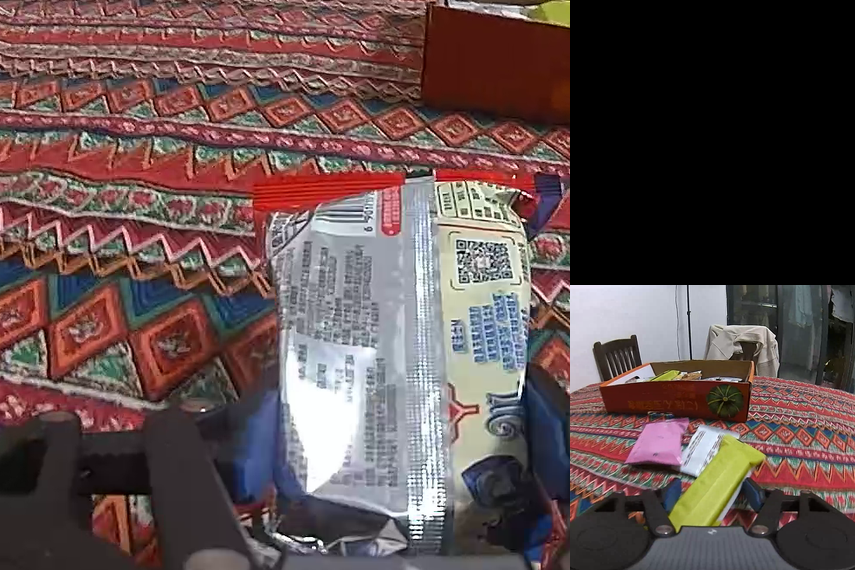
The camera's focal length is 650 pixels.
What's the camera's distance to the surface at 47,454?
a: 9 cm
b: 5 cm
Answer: a: 9 cm
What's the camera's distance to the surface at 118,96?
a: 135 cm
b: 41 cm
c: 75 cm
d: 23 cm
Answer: b: 41 cm
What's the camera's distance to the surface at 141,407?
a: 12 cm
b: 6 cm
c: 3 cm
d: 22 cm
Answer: d: 22 cm
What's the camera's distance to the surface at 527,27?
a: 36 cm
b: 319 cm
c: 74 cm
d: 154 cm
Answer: a: 36 cm
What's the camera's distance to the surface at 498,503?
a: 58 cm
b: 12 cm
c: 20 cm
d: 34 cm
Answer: b: 12 cm
